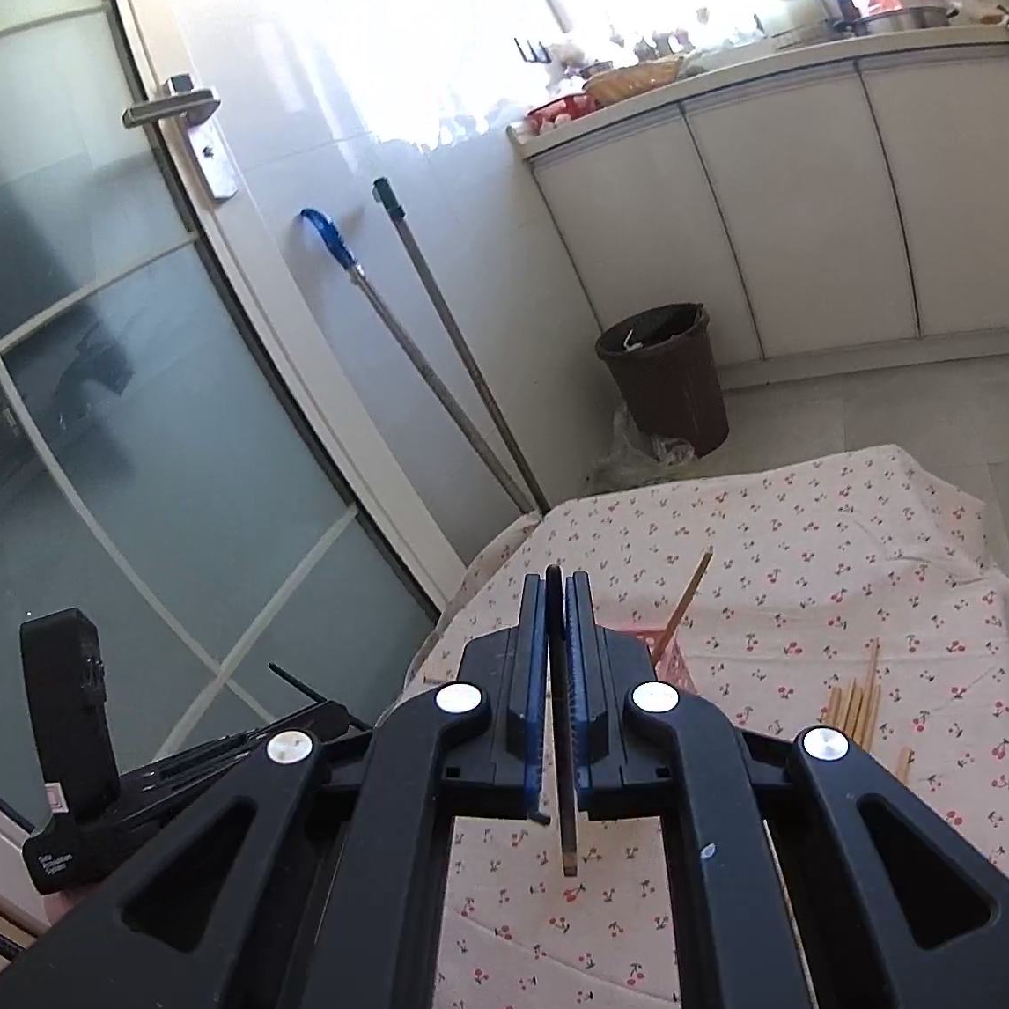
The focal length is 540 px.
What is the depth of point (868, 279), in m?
1.025
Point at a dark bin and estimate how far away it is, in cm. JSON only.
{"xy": [671, 388], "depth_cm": 110.5}
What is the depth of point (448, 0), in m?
0.964
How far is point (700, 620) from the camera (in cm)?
50.1
